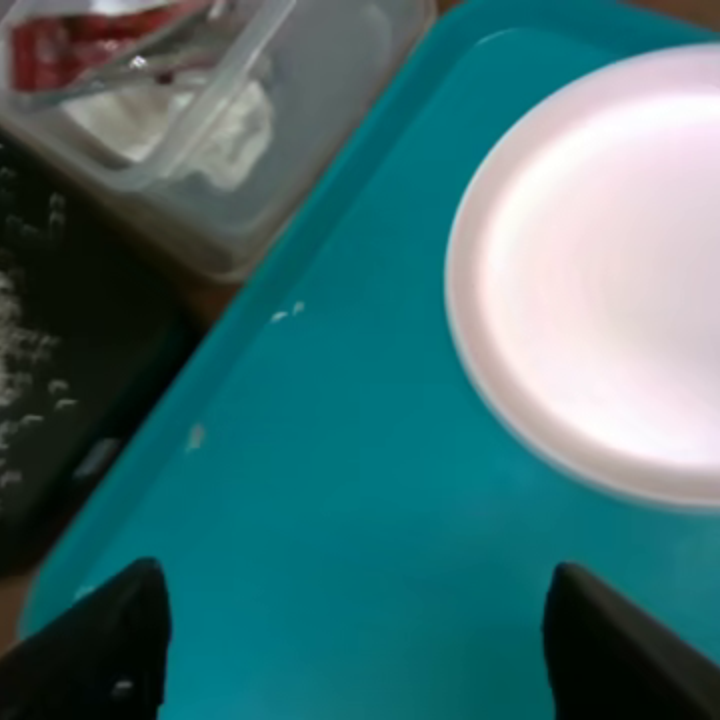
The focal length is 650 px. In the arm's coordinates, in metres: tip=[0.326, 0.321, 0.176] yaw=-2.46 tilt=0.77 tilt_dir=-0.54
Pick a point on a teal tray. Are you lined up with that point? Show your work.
Teal tray: pixel (349, 517)
Going straight down, the gripper lands at: (497, 563)
Offset right in the image ~ -0.064 m
Offset up in the image ~ 0.018 m
Image right, in the arm's axes = (cos(yaw), sin(yaw)) = (cos(-2.46), sin(-2.46)) = (-0.777, -0.630)
Image up, in the arm's axes = (-sin(yaw), cos(yaw)) = (0.630, -0.777)
Move = offset right * image right + offset up * image up = -0.064 * (-0.777, -0.630) + 0.018 * (0.630, -0.777) = (0.061, 0.026) m
Goal = tip + move = (0.326, 0.321) + (0.061, 0.026) = (0.387, 0.347) m
Length of the move = sqrt(0.061**2 + 0.026**2) = 0.066 m
Lined up (within 0.02 m)? 0.066 >= 0.02, so no
